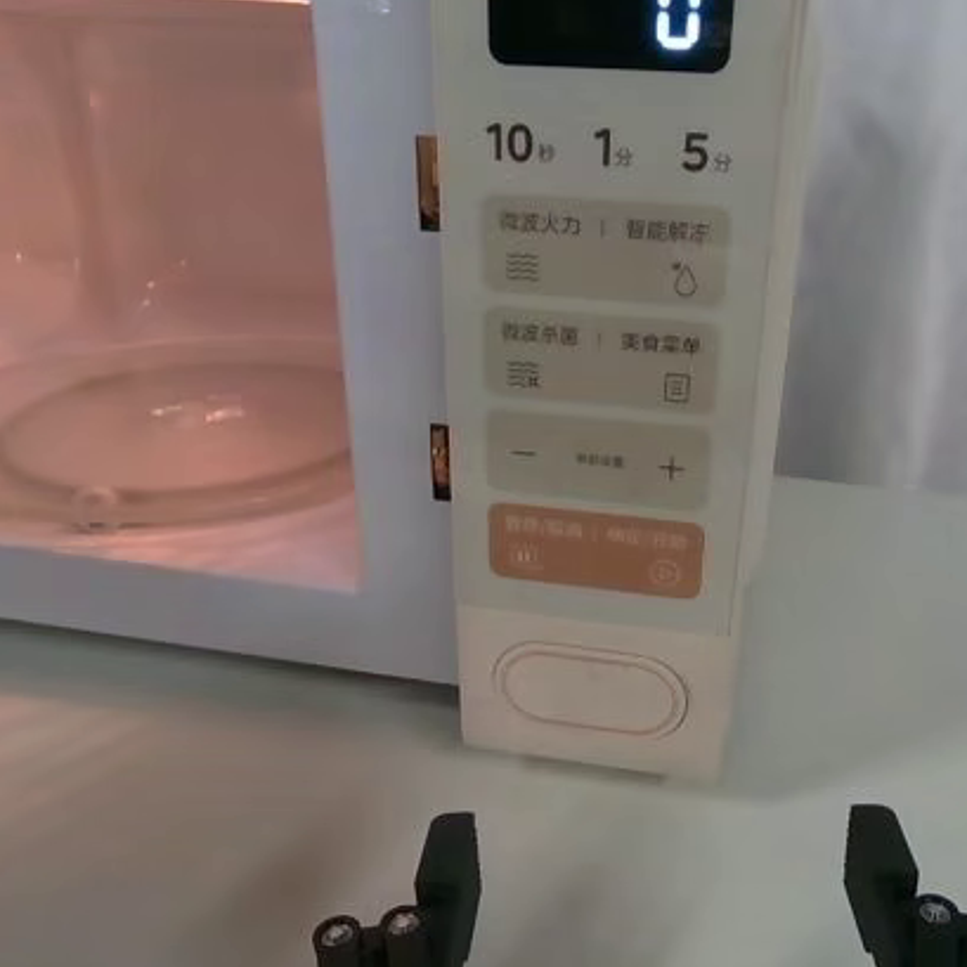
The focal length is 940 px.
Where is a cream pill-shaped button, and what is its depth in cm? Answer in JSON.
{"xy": [563, 686], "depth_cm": 27.5}
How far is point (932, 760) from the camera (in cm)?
31.7
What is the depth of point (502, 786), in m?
0.30
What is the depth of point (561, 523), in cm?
25.1
